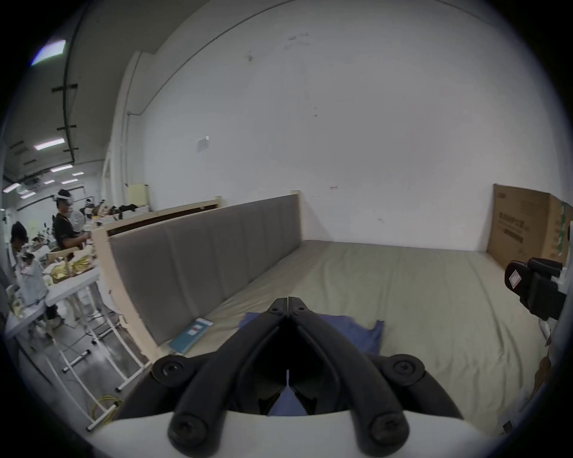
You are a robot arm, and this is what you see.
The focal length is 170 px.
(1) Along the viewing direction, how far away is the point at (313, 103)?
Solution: 39.9 inches
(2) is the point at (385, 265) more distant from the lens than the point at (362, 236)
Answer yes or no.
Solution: No
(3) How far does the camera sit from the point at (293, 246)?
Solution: 44.7 inches
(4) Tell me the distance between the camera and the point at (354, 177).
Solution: 41.6 inches
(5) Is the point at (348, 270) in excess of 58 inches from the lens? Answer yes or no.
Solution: No
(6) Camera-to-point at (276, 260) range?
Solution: 37.2 inches
